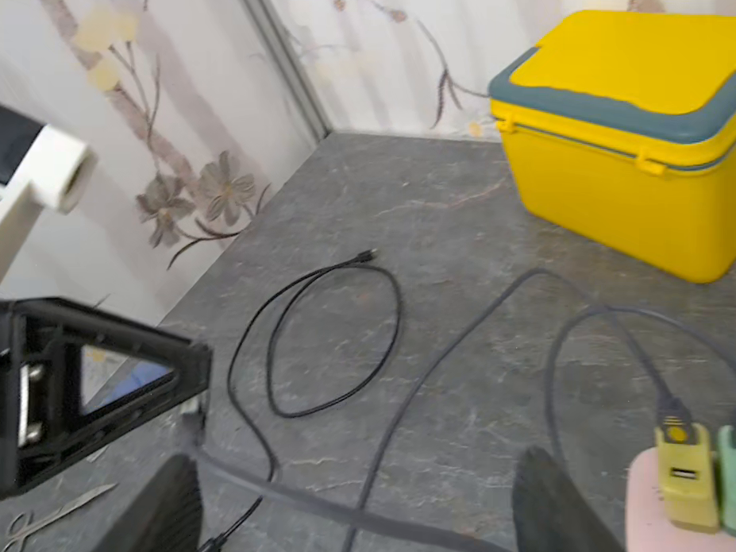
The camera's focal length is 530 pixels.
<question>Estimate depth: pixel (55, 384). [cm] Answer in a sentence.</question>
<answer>Relative to the camera, pixel (55, 384) sits at a depth of 22.4 cm.</answer>
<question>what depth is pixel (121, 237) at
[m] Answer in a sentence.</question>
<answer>The depth of pixel (121, 237) is 0.747 m.</answer>
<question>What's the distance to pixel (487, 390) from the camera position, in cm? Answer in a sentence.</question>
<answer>The distance from the camera to pixel (487, 390) is 49.4 cm.</answer>
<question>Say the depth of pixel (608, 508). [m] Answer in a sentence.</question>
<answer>From the lens, pixel (608, 508) is about 0.401 m away.</answer>
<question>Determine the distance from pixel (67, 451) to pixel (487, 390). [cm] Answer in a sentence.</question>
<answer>Measured point to point, pixel (67, 451) and pixel (487, 390) are 35.0 cm apart.</answer>
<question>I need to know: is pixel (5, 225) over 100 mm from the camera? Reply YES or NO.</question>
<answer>YES</answer>
